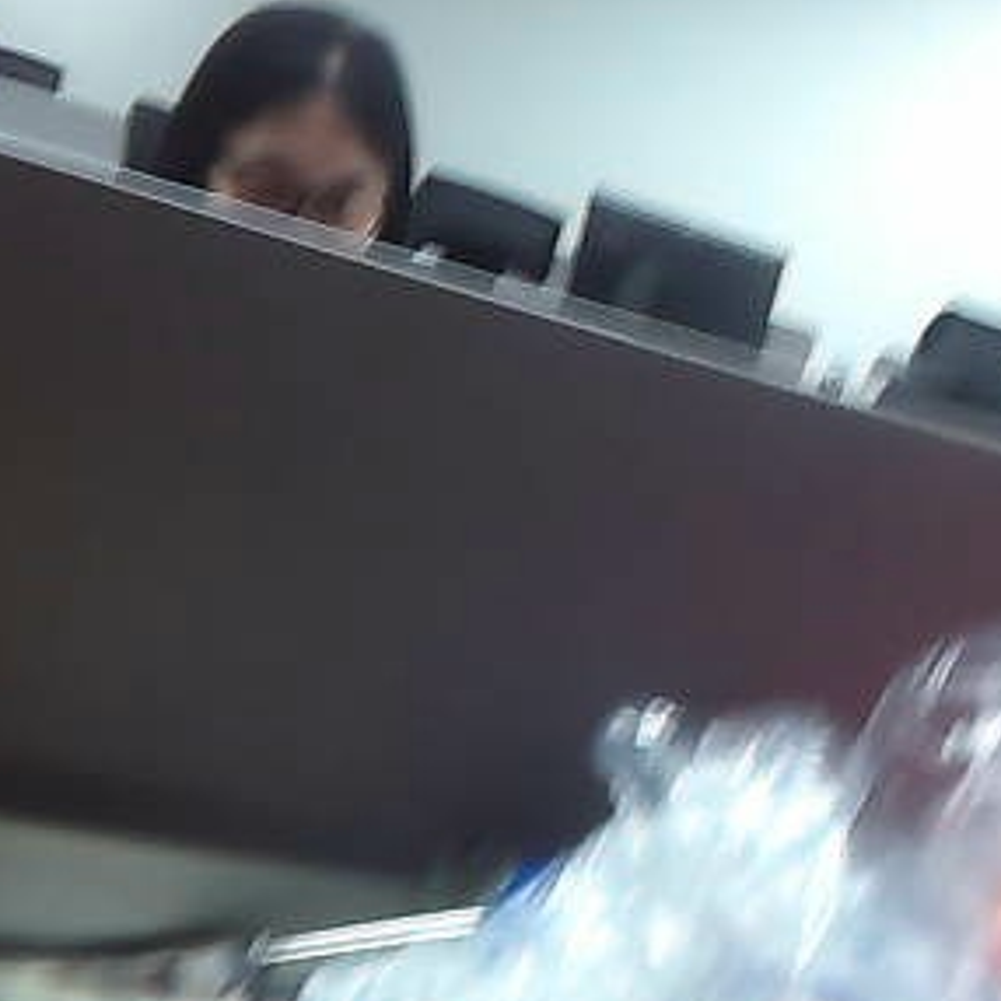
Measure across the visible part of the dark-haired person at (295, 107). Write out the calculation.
Physical size: about 19.8 cm
Edge pixels: (189, 75), (413, 143)
Apparent size = sqrt((413 - 189)^2 + (143 - 75)^2) = 234 px
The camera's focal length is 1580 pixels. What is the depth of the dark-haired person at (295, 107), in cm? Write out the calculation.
Distance from the camera = focal length * physical size / apparent size = 1580 * 19.8 / 234 = 133.7 cm
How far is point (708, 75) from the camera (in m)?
4.357
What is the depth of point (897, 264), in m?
4.486
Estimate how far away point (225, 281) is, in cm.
71.1
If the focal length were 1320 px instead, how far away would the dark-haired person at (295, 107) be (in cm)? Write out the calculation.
Distance from the camera = focal length * physical size / apparent size = 1320 * 19.8 / 234 = 111.7 cm
